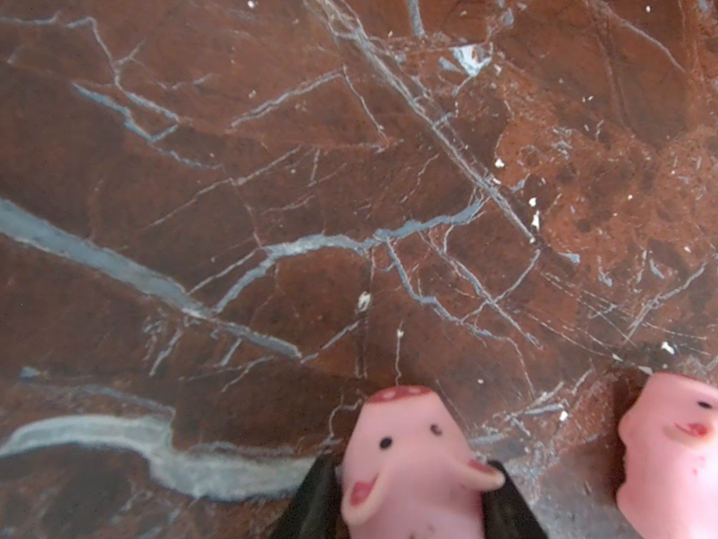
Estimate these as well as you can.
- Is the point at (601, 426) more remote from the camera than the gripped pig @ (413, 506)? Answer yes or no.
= yes
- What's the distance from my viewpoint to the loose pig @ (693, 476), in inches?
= 3.4
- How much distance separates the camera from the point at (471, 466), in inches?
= 3.2
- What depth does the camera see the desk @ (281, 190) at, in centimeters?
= 10.9
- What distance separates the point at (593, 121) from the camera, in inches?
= 4.8
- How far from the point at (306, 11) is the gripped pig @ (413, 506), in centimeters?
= 12.4
